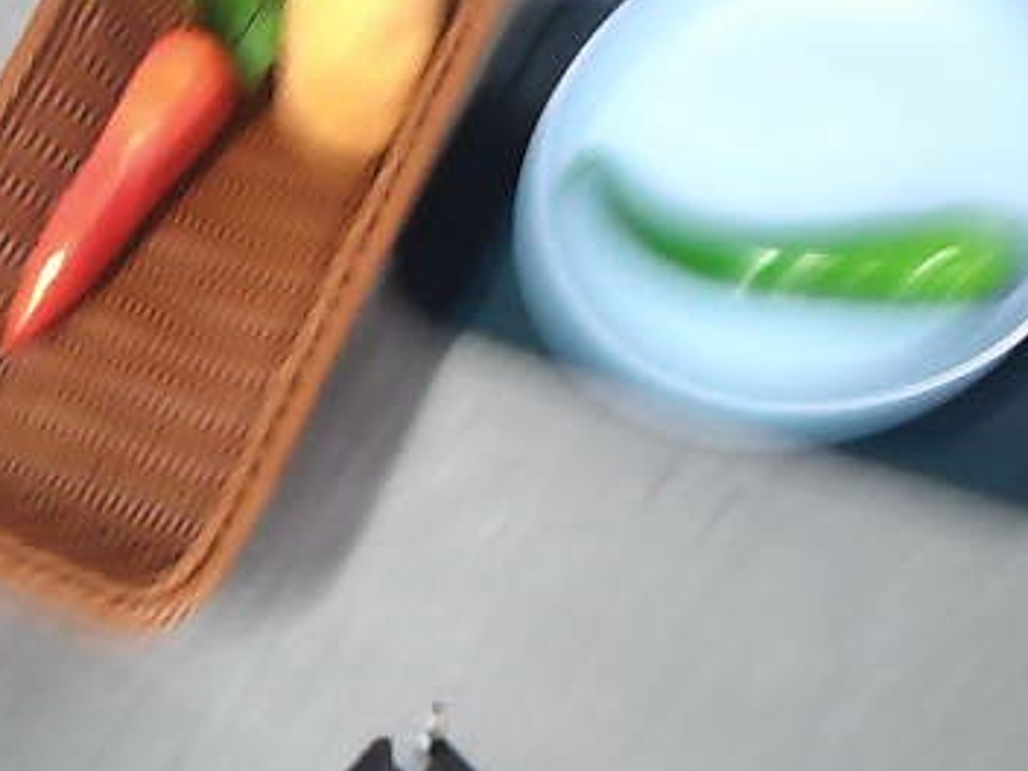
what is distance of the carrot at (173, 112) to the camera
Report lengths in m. Roughly 0.526m
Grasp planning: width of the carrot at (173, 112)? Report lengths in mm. Roughly 31mm
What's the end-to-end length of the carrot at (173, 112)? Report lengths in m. Roughly 0.149m
